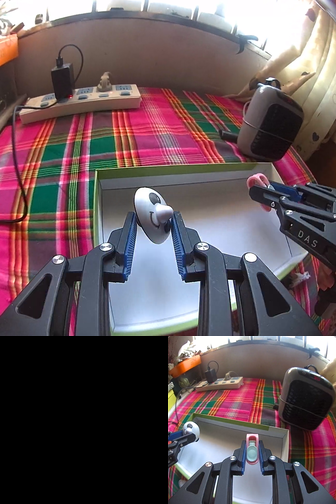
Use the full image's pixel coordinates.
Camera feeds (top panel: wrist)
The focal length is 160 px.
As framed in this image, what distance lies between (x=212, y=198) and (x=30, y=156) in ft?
0.853

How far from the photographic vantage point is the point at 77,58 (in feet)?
0.999

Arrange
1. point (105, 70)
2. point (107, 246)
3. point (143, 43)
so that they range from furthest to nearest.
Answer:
point (105, 70) → point (143, 43) → point (107, 246)

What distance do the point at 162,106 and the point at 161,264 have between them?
29.4cm

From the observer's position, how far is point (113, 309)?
88 millimetres

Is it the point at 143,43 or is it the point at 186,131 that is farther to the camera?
the point at 143,43

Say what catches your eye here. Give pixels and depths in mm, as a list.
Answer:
- pink clip (256, 179): 164 mm
- power strip (80, 102): 239 mm
- white panda-face toy (153, 216): 103 mm
- black charger (62, 79): 209 mm
- open white box (204, 175): 187 mm

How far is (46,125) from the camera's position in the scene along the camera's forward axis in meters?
0.220

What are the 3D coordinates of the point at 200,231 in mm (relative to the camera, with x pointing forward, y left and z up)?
(156, -34, -66)

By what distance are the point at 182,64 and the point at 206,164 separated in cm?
37.2

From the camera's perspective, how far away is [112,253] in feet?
0.223

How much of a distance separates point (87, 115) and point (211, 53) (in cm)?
39.3

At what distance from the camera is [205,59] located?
0.389 meters

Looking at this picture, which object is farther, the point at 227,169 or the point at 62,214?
the point at 227,169

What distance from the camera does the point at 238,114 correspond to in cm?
39.4

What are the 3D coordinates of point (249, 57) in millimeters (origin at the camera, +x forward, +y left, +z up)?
(386, -285, 371)

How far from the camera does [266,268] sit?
0.053 metres

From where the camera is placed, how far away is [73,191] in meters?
0.154
